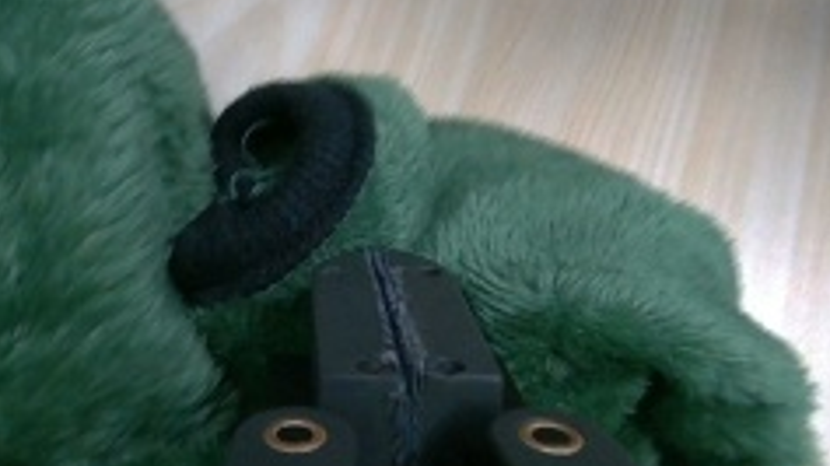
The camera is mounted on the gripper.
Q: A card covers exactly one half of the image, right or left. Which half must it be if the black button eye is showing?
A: right
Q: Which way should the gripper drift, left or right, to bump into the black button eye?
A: left
